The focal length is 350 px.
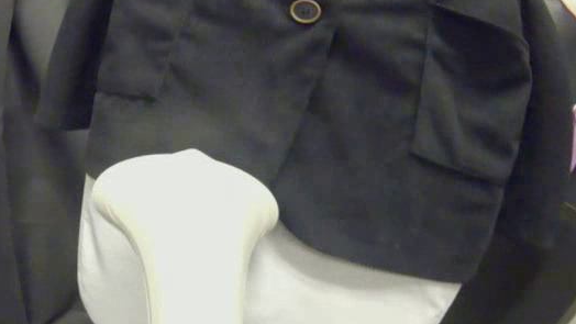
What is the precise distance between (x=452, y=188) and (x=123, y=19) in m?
0.28

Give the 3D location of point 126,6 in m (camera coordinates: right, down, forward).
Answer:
(-0.118, -0.161, 0.250)

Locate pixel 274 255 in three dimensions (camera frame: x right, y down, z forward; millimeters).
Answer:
(-9, 75, 242)

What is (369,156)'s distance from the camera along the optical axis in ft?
0.75

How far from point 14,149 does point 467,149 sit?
958mm

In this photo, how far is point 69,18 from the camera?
0.29m

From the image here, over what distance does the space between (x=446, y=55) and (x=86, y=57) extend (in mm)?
309

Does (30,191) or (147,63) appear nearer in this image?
(147,63)

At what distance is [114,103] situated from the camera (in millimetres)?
253

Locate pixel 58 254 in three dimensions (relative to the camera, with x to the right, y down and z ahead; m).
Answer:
(-0.696, 0.296, 0.883)

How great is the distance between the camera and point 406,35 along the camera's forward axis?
23.6 cm

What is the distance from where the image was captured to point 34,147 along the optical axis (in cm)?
75.3

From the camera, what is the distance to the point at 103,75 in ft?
0.85

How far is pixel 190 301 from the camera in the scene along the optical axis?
11.6 centimetres

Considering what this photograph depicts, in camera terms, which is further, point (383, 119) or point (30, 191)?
point (30, 191)

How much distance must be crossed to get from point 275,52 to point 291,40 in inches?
0.63

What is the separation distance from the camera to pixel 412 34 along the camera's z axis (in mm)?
235

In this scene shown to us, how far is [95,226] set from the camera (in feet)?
0.89

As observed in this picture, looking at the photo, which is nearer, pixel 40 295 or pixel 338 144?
pixel 338 144

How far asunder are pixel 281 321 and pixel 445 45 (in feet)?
0.88
